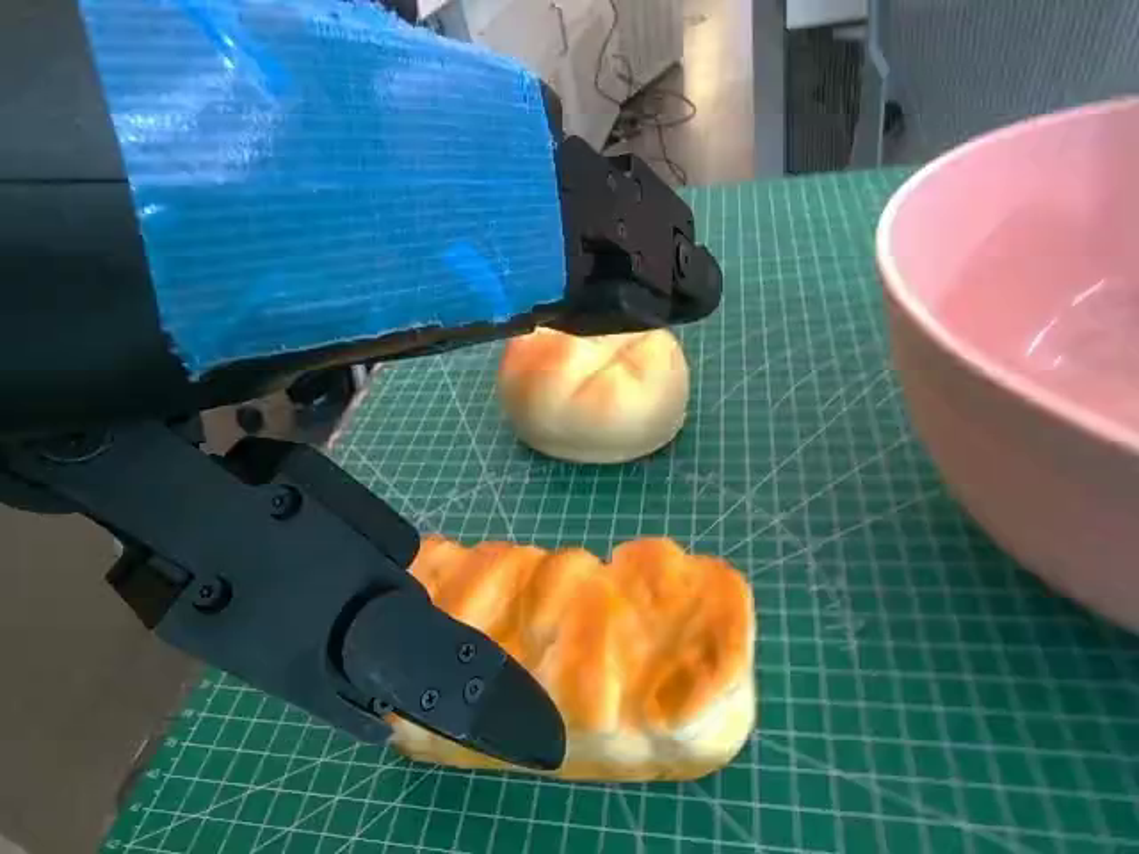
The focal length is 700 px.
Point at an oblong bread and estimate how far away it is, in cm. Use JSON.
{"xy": [598, 648], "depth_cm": 16.3}
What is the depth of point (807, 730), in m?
0.185
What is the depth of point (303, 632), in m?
0.083
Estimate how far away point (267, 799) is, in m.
0.196
